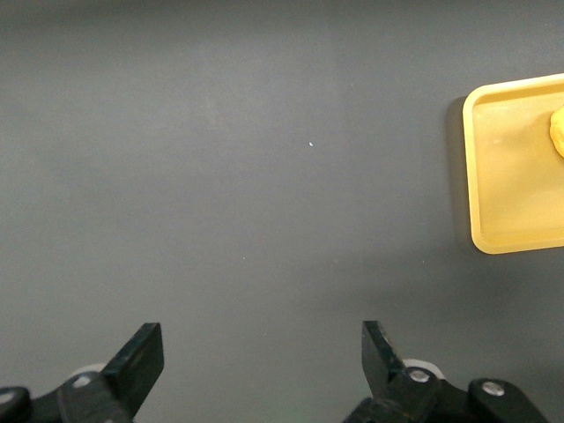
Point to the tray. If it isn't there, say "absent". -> column 510, row 175
